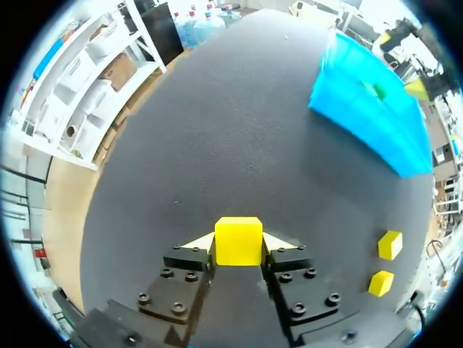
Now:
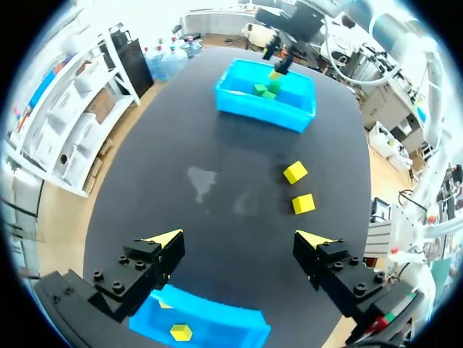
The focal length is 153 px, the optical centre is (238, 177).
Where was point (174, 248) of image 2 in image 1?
on the gripper
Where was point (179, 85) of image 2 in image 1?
[227, 46]
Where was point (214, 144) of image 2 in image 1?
[303, 182]
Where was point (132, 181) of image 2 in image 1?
[132, 225]
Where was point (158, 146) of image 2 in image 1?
[182, 163]
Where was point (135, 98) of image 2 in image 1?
[160, 66]
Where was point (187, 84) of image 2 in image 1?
[243, 47]
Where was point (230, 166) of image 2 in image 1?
[324, 232]
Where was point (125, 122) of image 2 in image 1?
[146, 91]
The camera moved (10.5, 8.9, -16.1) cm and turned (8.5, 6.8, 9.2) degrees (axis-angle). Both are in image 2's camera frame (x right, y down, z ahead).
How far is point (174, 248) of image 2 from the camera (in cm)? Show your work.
In image 1: it moves with the camera, so can't triangulate
Estimated depth ~ 8.8 cm
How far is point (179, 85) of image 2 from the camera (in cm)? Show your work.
In image 1: (227, 46)
Lens distortion: too large to triangulate
Estimated depth ~ 38.6 cm
